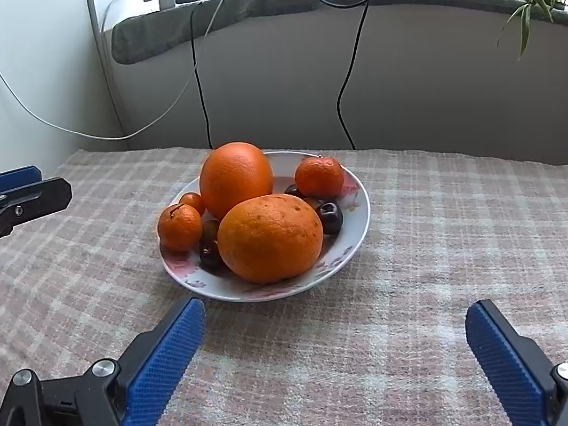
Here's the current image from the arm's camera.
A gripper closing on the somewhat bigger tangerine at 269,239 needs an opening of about 7.1 cm.
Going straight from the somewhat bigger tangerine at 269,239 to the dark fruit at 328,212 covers 6.7 cm.
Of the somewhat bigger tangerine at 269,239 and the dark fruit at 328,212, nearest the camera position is the somewhat bigger tangerine.
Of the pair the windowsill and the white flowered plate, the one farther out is the windowsill.
